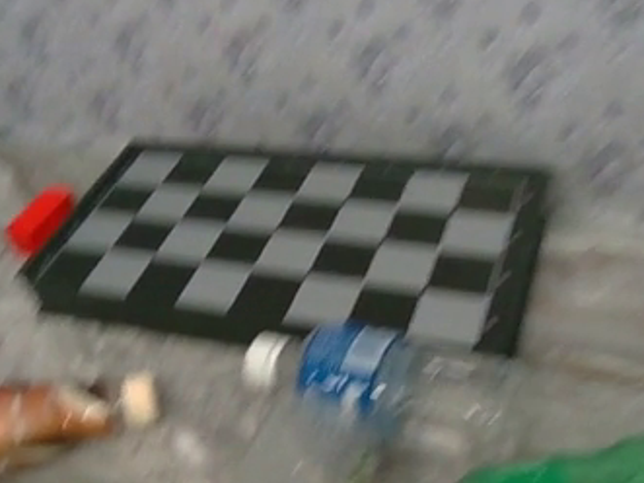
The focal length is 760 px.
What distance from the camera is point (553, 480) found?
33.8 cm

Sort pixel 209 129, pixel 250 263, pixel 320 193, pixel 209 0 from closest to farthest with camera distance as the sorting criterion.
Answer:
pixel 250 263, pixel 320 193, pixel 209 0, pixel 209 129

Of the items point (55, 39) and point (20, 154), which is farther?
point (20, 154)

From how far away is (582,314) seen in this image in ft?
1.623

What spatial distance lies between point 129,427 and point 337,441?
155 mm

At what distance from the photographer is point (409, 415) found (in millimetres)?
397

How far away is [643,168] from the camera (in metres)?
0.541

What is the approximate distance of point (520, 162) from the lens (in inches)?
22.94

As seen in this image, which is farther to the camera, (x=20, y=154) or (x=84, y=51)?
(x=20, y=154)

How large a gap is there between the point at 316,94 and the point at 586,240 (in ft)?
0.787

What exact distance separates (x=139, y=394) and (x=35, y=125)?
1.499 feet

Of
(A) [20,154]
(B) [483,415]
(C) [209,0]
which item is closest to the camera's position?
(B) [483,415]

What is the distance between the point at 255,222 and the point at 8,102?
39.9 cm

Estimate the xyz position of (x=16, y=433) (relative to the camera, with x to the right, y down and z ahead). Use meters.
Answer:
(-0.180, 0.113, 0.434)

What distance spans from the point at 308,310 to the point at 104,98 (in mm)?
374

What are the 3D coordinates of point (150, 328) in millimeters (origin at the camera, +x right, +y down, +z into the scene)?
(-121, 62, 533)

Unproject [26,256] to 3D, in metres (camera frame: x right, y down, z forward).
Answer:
(-0.250, 0.013, 0.640)

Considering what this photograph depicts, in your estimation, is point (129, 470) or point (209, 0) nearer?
point (129, 470)

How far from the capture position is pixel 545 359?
0.471m

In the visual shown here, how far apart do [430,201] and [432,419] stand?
19.5 centimetres

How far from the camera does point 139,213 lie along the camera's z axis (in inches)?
23.28

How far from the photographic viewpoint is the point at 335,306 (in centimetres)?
47.7

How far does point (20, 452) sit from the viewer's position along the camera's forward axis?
44.0 centimetres
